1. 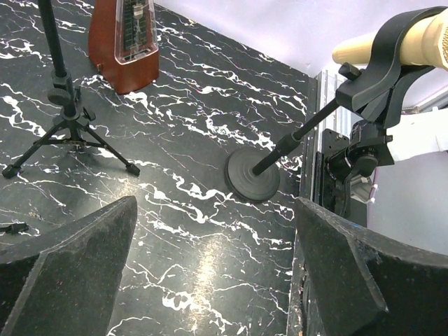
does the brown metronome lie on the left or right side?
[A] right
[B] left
B

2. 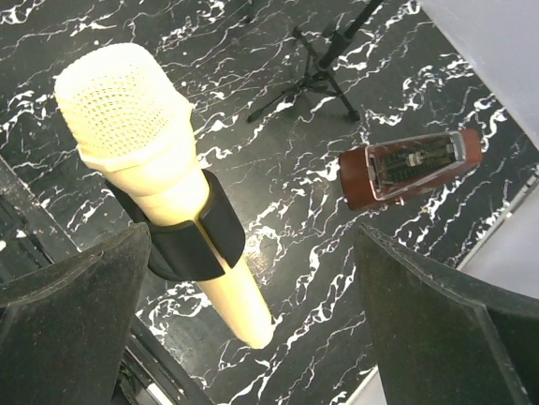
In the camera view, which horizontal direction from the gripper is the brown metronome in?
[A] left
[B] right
B

